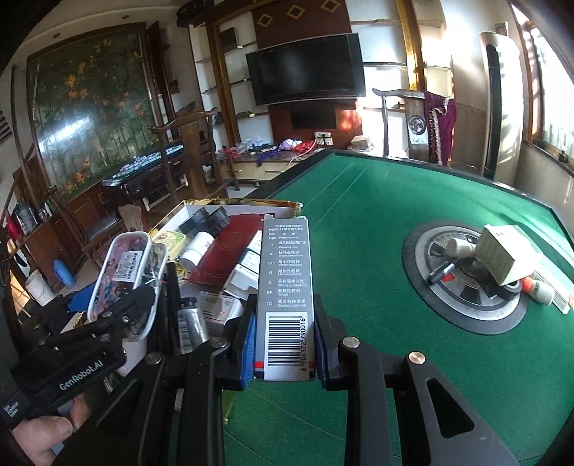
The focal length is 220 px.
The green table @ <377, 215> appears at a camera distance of 36.4 cm.
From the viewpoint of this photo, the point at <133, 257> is 15.9 cm away.
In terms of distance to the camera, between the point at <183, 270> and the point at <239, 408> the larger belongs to the point at <183, 270>.
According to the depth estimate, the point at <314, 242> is 33.0 cm from the camera.
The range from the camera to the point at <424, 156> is 94.5 cm.
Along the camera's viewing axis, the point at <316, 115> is 206.1 cm out.
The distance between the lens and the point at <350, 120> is 192.7 cm.
